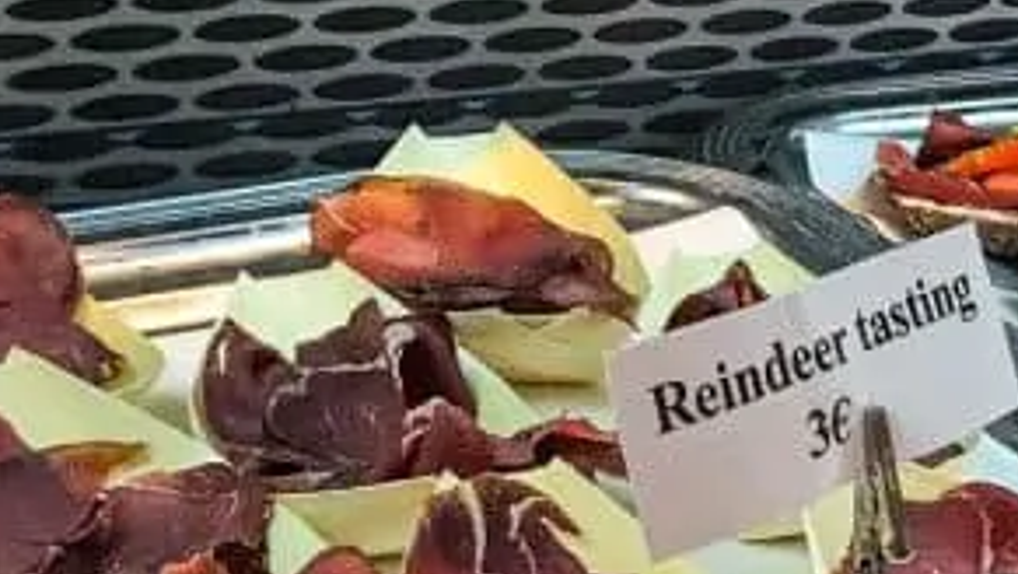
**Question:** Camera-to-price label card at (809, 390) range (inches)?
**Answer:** It's roughly 33.1 inches from the lens.

